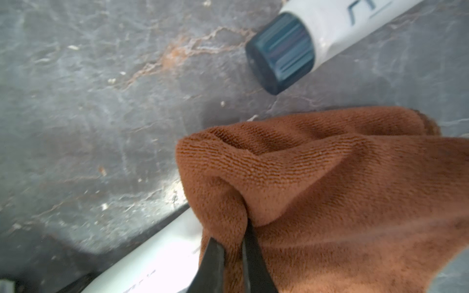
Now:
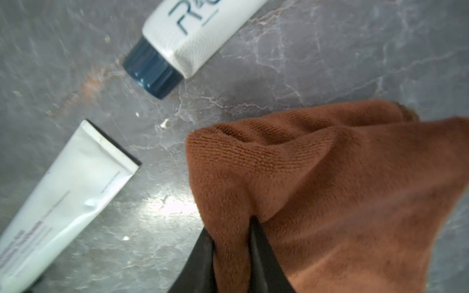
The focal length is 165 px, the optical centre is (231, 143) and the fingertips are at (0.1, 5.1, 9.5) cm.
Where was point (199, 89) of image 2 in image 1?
[301, 88]
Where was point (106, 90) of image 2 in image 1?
[191, 67]
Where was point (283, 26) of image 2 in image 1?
[414, 36]
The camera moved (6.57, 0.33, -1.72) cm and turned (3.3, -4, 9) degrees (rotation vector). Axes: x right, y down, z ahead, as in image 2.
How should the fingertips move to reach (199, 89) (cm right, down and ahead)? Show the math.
Match in image 1: (301, 88)
Lens distortion: small
With the camera's turn undone = (301, 88) rotated by (-3.3, 4, -9) degrees = (304, 86)
Shift in x = 304 - 199 = 105 px
Pixels from centre = 304 - 231 = 73 px
Depth = (focal length × move right - pixels from centre × move ahead) / shift = (165 × 6.57 - 73 × (-1.72)) / 105 = (1084.05 - (-125.56)) / 105 = 1209.61 / 105 = 11.5 cm
Right of the camera ≈ -2.2 cm
Down from the camera ≈ -3.5 cm
From the fingertips = (right, down, depth) - fingertips = (-2.2, -3.5, 11.5) - (0.1, 5.1, 9.5) = (-2.3, -8.6, 2.0) cm
Between the fingers? no
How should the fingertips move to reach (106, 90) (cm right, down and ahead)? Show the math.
Match in image 1: (191, 67)
Lens distortion: small
With the camera's turn undone = (191, 67) rotated by (-3.3, 4, -9) degrees = (194, 85)
Shift in x = 194 - 106 = 88 px
Pixels from centre = 194 - 231 = -37 px
Depth = (focal length × move right - pixels from centre × move ahead) / shift = (165 × 6.57 - (-37) × (-1.72)) / 88 = (1084.05 - 63.64) / 88 = 1020.41 / 88 = 11.6 cm
Right of the camera ≈ -8.8 cm
Down from the camera ≈ -3.4 cm
From the fingertips = (right, down, depth) - fingertips = (-8.8, -3.4, 11.6) - (0.1, 5.1, 9.5) = (-8.9, -8.5, 2.1) cm
Between the fingers? no
